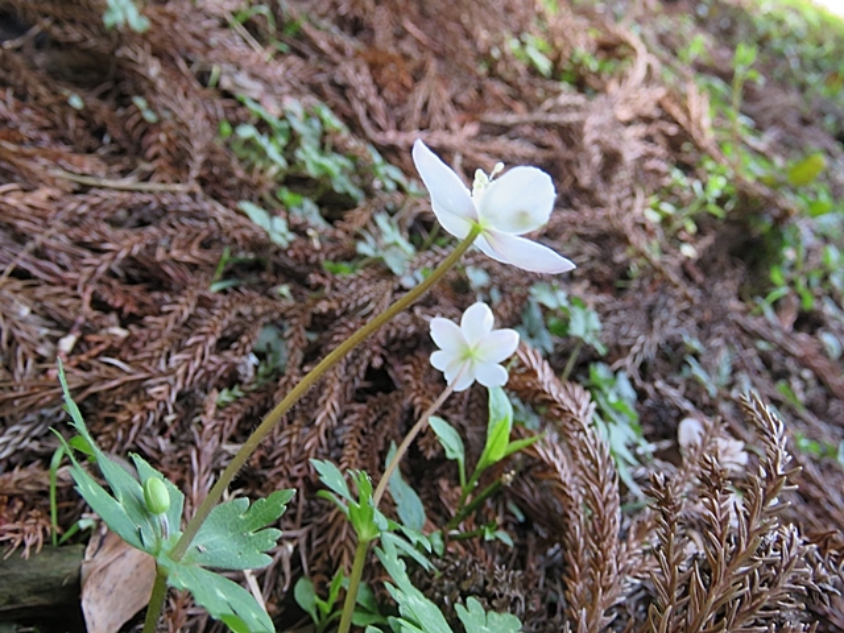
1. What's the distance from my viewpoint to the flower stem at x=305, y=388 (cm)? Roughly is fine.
11 centimeters
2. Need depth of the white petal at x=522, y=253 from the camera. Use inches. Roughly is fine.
4 inches
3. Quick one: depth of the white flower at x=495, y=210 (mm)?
109 millimeters
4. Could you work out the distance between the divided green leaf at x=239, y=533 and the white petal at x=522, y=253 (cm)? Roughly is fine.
5 centimeters
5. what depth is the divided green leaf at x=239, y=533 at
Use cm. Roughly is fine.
11 centimeters
